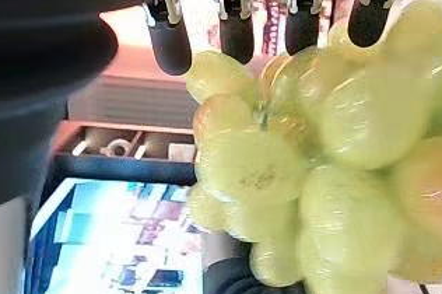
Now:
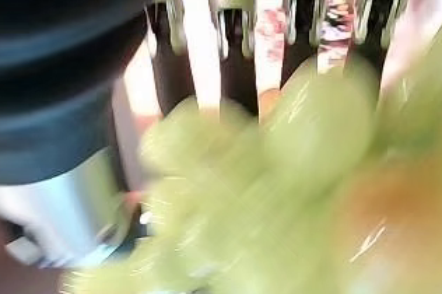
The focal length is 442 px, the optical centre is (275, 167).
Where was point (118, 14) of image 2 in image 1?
on the gripper
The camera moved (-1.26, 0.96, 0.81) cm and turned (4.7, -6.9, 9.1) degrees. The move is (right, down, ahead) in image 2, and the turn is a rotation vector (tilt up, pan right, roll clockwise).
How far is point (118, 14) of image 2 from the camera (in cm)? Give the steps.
Match in image 1: it moves with the camera, so can't triangulate
Depth ≈ 6.8 cm
